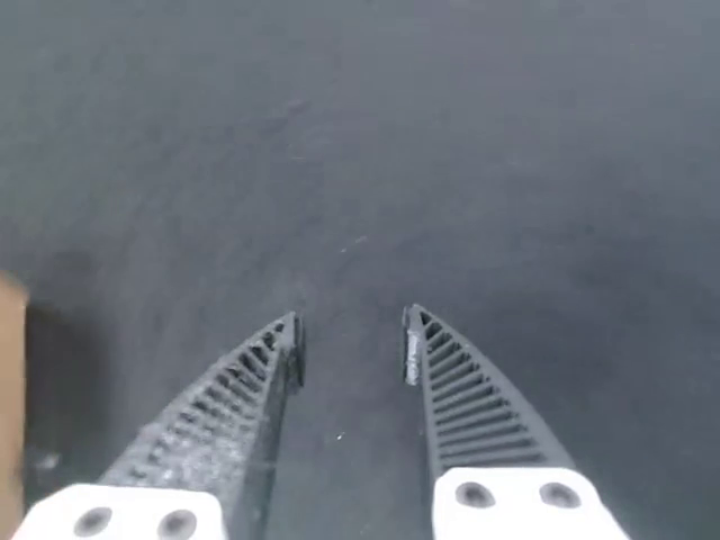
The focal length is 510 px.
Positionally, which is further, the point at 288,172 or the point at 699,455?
the point at 288,172

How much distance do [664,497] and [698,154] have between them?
0.157m

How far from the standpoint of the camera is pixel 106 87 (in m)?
0.271

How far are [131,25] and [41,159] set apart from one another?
0.102 m

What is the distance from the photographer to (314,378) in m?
0.193

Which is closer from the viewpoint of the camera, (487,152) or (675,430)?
(675,430)

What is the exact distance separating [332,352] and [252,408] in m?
0.098

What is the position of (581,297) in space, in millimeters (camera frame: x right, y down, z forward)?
(92, 13, 206)

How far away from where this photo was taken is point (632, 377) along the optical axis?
190 millimetres

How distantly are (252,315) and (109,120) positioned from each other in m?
0.135

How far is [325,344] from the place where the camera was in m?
0.199

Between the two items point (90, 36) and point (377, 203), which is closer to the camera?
point (377, 203)

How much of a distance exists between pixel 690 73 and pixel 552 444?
26.1cm

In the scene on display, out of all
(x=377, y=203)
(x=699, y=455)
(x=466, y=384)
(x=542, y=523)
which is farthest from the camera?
(x=377, y=203)

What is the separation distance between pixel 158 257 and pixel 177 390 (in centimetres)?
6.1

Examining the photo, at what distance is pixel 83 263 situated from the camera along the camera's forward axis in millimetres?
218

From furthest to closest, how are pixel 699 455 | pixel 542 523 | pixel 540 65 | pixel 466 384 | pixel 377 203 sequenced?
pixel 540 65 → pixel 377 203 → pixel 699 455 → pixel 466 384 → pixel 542 523

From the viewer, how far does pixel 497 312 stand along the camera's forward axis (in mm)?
204

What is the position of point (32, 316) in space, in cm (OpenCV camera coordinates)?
(-13.0, 2.1, 20.7)

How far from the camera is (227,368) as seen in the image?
110 mm

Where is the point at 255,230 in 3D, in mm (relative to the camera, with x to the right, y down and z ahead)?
(-43, -15, 226)

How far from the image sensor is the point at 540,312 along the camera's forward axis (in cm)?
20.4

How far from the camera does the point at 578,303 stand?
205 mm
